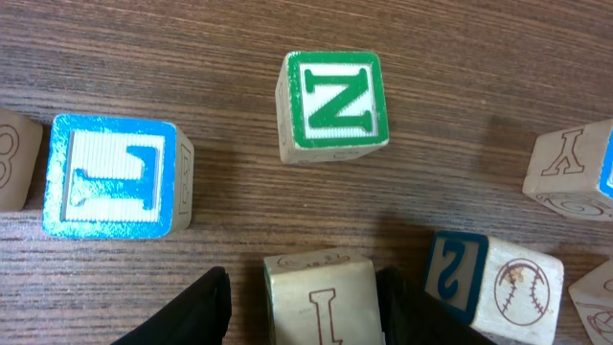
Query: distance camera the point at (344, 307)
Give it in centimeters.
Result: Roughly 8.7 cm.
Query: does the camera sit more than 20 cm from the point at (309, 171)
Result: No.
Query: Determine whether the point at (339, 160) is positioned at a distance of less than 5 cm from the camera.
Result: No.
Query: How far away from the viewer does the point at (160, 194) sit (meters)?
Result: Roughly 0.082 m.
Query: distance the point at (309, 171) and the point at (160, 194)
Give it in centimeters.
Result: Roughly 5.7 cm.
